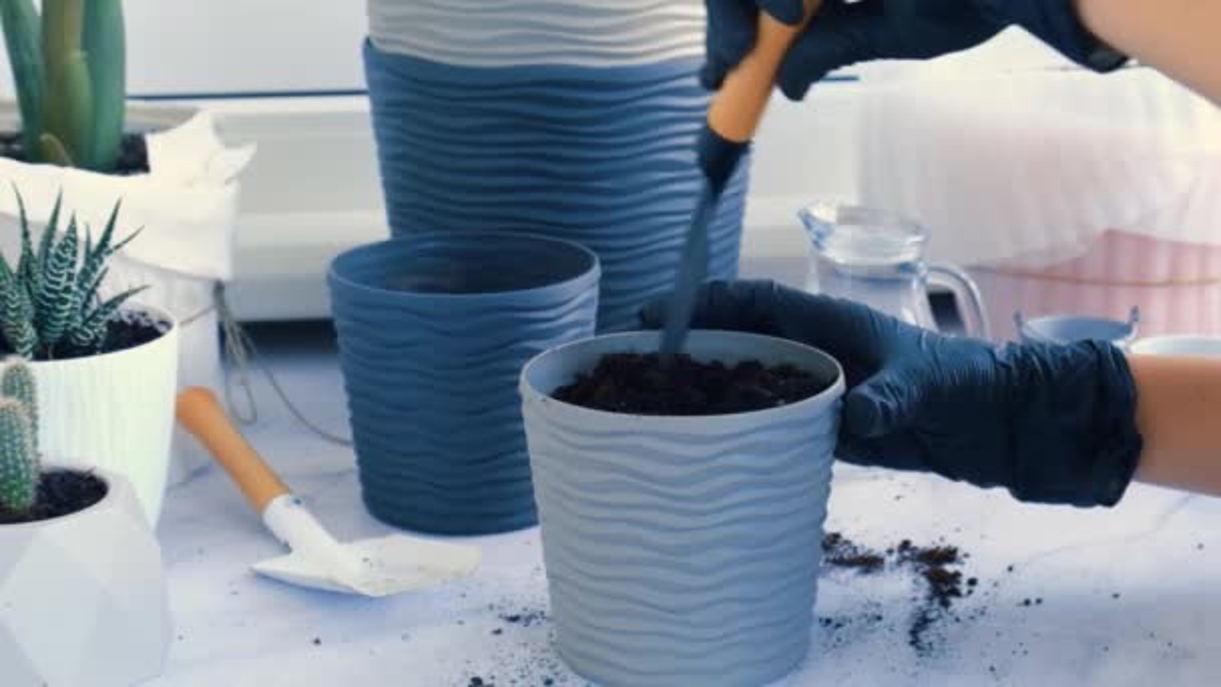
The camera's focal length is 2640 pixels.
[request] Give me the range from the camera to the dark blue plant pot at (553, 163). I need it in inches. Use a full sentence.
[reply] Along the camera's viewing axis, the dark blue plant pot at (553, 163) is 48 inches out.
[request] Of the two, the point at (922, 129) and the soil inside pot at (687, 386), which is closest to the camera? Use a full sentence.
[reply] Between the point at (922, 129) and the soil inside pot at (687, 386), the one more in the foreground is the soil inside pot at (687, 386).
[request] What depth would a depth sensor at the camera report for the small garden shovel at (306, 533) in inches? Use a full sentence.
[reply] The distance between the camera and the small garden shovel at (306, 533) comes out to 46 inches.
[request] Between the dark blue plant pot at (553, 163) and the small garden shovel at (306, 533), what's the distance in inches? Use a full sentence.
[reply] distance from the dark blue plant pot at (553, 163) to the small garden shovel at (306, 533) is roughly 8 inches
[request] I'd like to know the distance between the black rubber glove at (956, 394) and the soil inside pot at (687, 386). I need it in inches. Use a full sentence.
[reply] The soil inside pot at (687, 386) lies at a distance from the black rubber glove at (956, 394) of about 5 inches.
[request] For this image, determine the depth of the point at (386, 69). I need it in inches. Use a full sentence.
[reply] The point at (386, 69) is at a depth of 49 inches.
